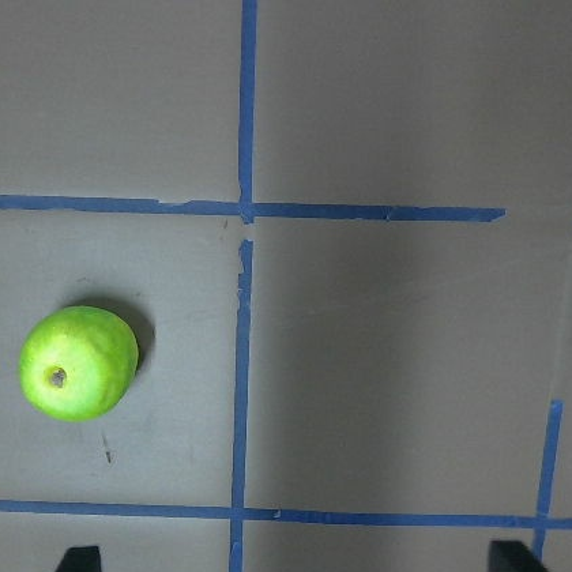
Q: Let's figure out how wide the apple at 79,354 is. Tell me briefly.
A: Something like 7.1 centimetres.
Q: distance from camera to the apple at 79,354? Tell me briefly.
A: 40.5 centimetres from the camera.
